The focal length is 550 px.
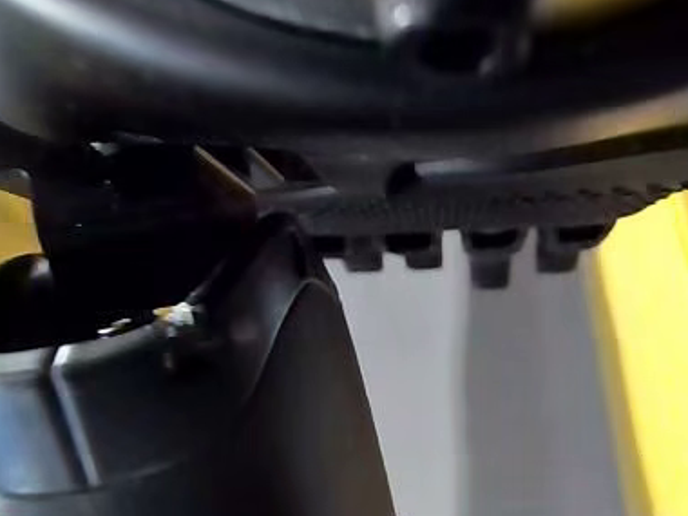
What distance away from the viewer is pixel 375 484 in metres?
0.080

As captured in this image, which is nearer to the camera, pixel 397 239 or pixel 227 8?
pixel 227 8

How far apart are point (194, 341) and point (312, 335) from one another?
17 millimetres

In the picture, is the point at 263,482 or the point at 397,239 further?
the point at 397,239

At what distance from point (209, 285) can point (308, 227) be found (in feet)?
0.076

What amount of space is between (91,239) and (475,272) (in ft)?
0.214

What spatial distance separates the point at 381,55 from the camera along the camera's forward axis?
0.054 metres

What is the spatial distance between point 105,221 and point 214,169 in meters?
0.016

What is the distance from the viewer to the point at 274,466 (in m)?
0.060

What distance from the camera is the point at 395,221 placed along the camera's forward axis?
0.268ft

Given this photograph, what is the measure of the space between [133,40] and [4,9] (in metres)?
0.013

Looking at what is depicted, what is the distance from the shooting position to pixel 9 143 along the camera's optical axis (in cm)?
7.9

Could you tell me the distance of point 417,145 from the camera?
0.197 ft

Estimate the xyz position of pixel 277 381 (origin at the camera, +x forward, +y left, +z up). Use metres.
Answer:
(0.062, 0.007, -0.014)

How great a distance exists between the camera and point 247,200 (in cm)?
7.4

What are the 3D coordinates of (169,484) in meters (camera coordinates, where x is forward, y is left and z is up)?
(0.055, 0.017, -0.023)

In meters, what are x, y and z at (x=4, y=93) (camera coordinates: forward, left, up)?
(0.065, 0.036, 0.017)

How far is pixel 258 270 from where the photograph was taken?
0.063 meters

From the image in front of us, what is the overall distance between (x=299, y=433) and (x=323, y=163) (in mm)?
32

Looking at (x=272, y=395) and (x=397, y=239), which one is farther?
(x=397, y=239)

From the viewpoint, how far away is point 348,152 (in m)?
0.062
